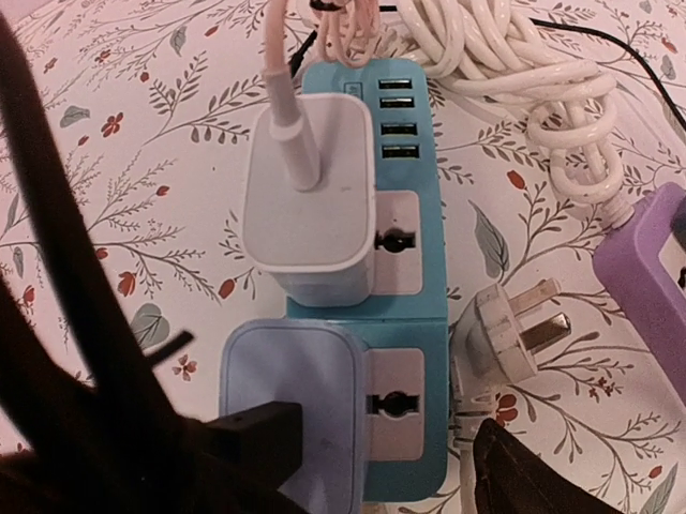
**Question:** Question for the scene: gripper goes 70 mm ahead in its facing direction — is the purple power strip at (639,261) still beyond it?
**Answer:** no

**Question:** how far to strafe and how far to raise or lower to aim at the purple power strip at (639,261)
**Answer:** 107 mm to the right / 41 mm up

